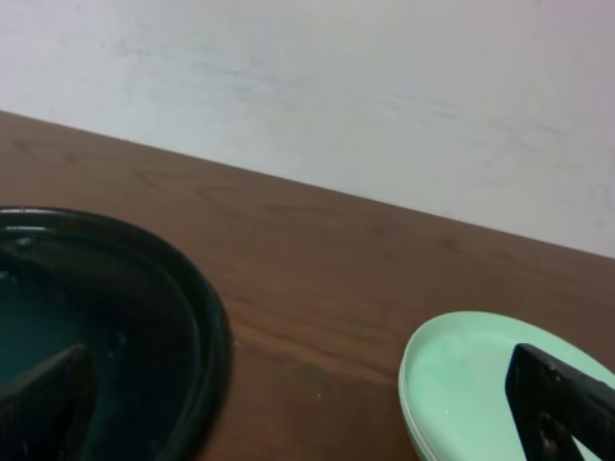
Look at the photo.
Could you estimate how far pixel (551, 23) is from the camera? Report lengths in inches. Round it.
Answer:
Its depth is about 19 in.
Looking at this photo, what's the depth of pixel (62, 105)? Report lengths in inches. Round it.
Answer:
About 26 in from the camera.
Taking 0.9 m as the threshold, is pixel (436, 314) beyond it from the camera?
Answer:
no
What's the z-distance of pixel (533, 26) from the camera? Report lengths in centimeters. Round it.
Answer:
I'd say 48 cm.
